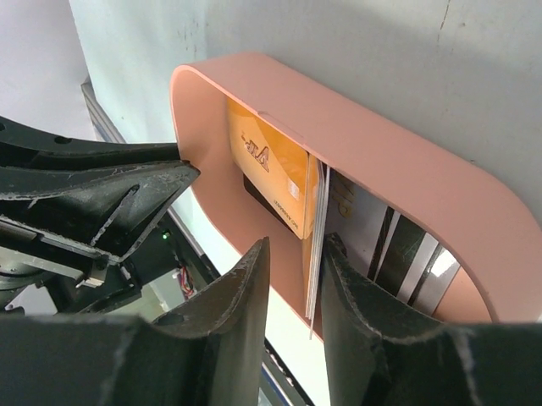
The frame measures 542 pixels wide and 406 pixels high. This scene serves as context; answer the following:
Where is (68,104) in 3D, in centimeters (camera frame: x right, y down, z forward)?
(-32.8, -16.0, 61.4)

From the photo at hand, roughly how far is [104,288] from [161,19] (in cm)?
29.8

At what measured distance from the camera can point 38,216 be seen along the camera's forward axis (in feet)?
0.706

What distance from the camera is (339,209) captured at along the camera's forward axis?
176 mm

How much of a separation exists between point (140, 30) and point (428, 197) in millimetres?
298

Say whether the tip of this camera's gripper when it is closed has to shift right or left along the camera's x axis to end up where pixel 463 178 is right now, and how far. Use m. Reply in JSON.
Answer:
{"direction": "right", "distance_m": 0.050}

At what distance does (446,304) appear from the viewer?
0.148m

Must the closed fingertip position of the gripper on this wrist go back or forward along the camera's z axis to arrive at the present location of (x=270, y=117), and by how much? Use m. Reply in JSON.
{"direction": "back", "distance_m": 0.018}

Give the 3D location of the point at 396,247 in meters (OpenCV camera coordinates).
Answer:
(0.055, 0.020, 0.157)

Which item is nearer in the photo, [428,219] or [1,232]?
[428,219]

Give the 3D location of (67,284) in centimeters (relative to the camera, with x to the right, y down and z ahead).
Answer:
(-22.2, 9.0, 41.4)

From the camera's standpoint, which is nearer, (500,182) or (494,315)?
(494,315)

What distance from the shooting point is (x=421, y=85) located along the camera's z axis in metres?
0.122

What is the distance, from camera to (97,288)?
1.383ft

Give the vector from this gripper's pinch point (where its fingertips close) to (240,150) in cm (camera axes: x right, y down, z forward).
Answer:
(-2.8, -4.8, 7.4)

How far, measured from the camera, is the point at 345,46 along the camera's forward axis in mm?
143

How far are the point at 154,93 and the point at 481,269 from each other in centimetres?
32.9

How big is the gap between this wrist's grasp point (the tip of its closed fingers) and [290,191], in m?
0.044

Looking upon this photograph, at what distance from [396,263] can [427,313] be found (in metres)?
0.026

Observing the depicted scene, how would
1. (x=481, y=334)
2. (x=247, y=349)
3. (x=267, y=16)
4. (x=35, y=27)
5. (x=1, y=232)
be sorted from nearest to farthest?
(x=481, y=334) → (x=247, y=349) → (x=267, y=16) → (x=1, y=232) → (x=35, y=27)

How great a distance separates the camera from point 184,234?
1.565ft

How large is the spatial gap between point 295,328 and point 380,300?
0.247m

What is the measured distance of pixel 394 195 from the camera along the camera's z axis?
99 mm

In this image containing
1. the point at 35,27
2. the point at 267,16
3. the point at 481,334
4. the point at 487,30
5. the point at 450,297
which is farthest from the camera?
the point at 35,27

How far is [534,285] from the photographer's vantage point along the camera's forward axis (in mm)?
99

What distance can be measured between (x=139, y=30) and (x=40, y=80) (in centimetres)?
34.0

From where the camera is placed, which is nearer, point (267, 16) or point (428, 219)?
point (428, 219)
